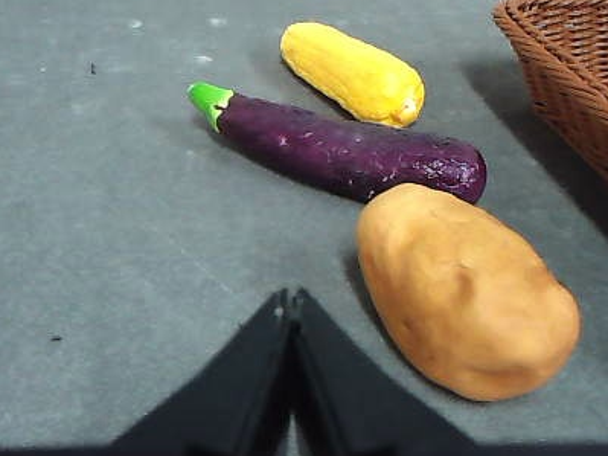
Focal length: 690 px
What's the horizontal offset of the eggplant from the tool tip in this view? Answer in a sentence.
Measured sideways from the fingers, the position of the eggplant is 0.031 m right.

How far does the hand need to go straight ahead to be even with the eggplant? Answer in a sentence.
For the fingertips to be even with the eggplant, the arm must advance 0.213 m.

How much do the fingers need to go left or right to get in line with the yellow vegetable located at (378, 87)? Answer in a sentence.
Measured left/right from the fingertips, the yellow vegetable located at (378, 87) sits 0.052 m right.

